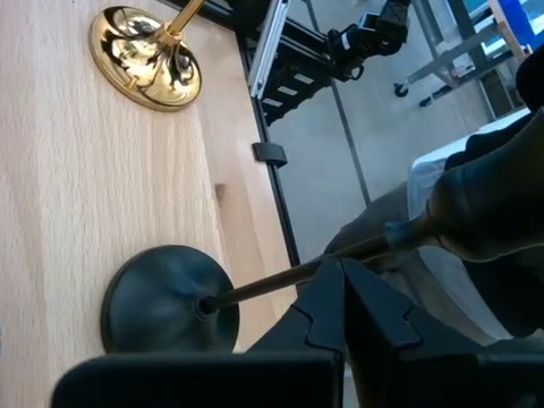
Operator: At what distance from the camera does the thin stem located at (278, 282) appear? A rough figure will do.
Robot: Approximately 13 cm.
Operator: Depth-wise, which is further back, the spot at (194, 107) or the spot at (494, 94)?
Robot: The spot at (494, 94), it's more distant.
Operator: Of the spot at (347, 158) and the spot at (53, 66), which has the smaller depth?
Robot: Pretty sure it's the spot at (53, 66).
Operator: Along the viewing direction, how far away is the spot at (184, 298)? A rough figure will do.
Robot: 17 cm or so.
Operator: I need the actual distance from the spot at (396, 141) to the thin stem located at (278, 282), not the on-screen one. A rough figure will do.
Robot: approx 307 cm
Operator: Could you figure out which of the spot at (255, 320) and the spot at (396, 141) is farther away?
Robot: The spot at (396, 141) is farther.
